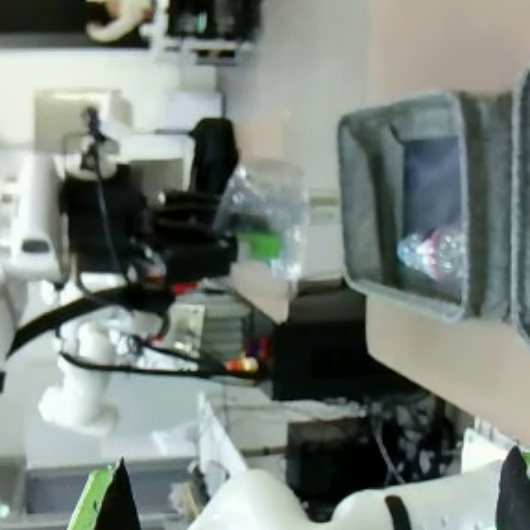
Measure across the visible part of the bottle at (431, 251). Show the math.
Real size ≈ 4.8 cm
Edge pixels: (430, 233), (434, 279)
Size in the image = √((434 − 430)² + (279 − 233)²) = 46 px
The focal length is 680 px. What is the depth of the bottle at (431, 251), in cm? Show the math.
Depth = focal length × real size ÷ size in the image = 680 × 4.8 ÷ 46 = 71.0 cm
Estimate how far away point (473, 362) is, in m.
0.714
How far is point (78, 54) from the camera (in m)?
5.312
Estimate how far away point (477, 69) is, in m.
0.670
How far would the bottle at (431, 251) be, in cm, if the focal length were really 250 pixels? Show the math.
Depth = focal length × real size ÷ size in the image = 250 × 4.8 ÷ 46 = 26.1 cm
